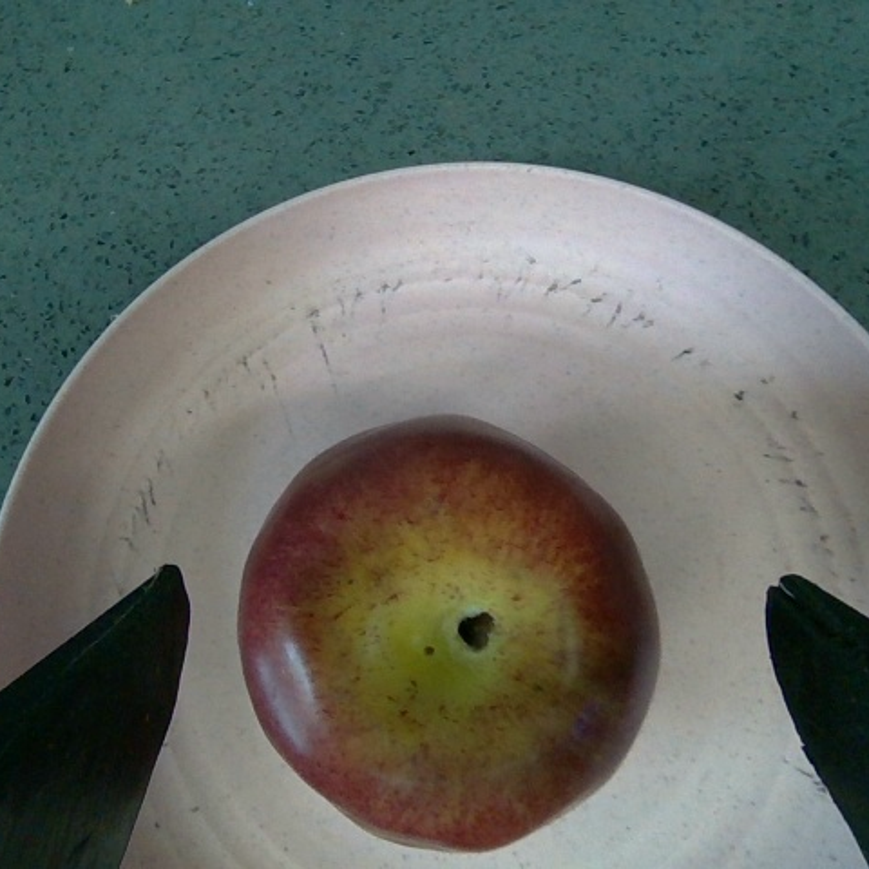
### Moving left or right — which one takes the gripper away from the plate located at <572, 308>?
Left.

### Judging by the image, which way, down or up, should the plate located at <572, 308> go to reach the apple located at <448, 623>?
Down.

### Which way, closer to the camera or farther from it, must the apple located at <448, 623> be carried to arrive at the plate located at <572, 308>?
Farther.

